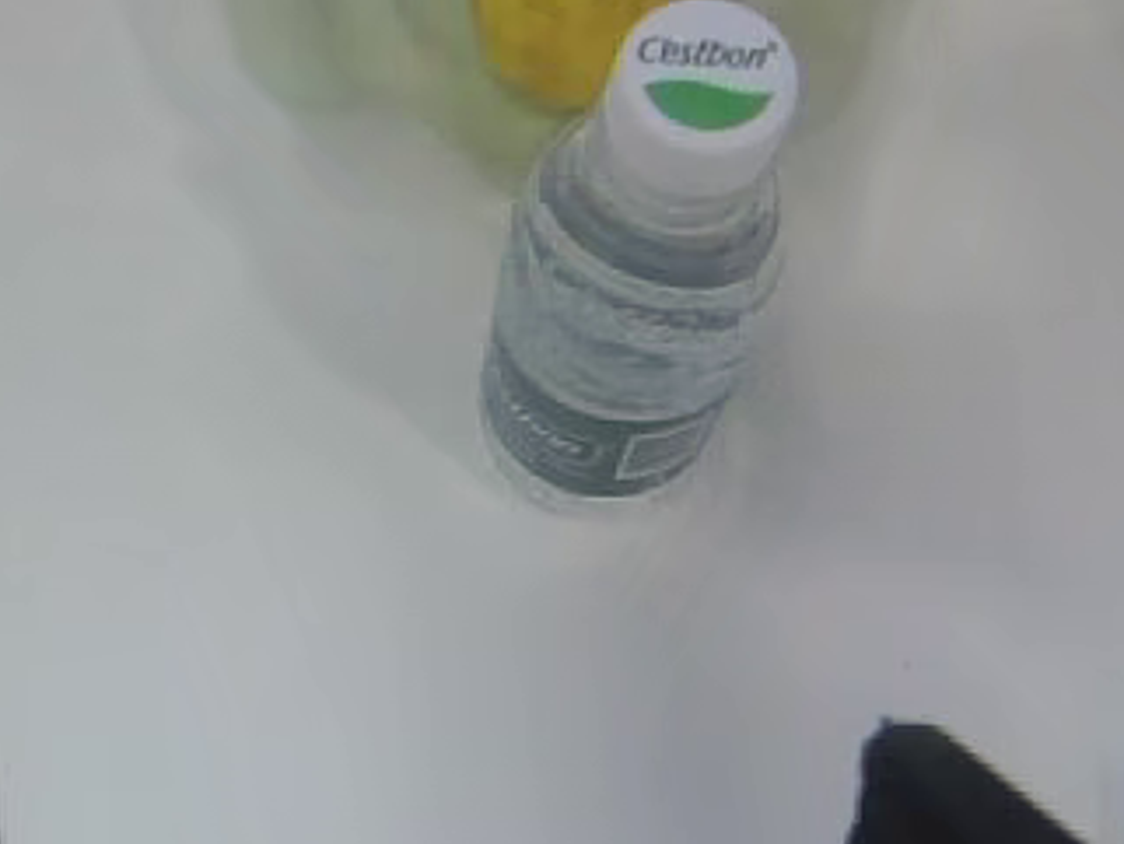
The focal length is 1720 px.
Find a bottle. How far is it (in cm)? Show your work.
Location: (642, 253)
Opposite edges: (513, 222), (772, 281)
Size in the image = √((772 − 513)² + (281 − 222)²) = 266 px
Physical size ≈ 5.3 cm
Depth = focal length × physical size ÷ size in the image = 1720 × 5.3 ÷ 266 = 34.3 cm
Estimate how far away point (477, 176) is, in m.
0.485
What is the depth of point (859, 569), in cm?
44.3
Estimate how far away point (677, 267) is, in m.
0.323
